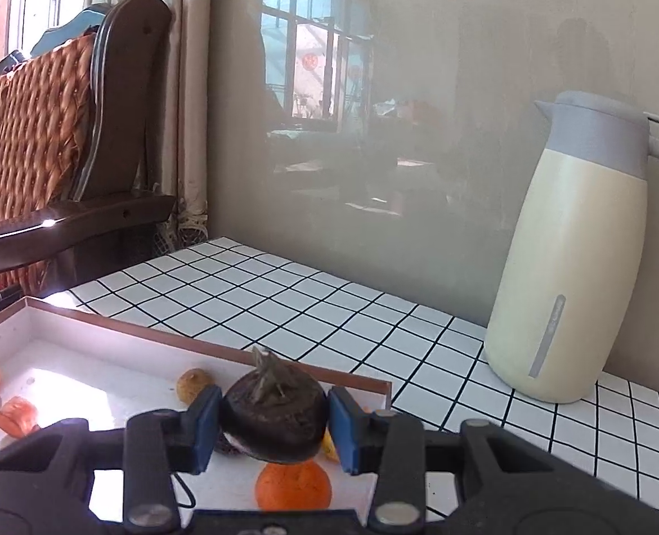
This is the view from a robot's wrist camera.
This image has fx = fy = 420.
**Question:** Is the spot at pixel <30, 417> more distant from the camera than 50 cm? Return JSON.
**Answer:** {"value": false}

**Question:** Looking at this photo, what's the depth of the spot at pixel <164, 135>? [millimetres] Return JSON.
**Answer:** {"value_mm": 633}

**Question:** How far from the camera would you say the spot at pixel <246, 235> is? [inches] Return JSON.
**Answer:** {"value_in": 26.8}

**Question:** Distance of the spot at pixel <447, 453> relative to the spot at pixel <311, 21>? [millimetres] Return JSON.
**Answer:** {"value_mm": 583}

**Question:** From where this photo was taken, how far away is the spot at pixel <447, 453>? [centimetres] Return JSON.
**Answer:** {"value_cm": 8.7}

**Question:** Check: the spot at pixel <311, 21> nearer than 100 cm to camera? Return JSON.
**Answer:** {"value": true}

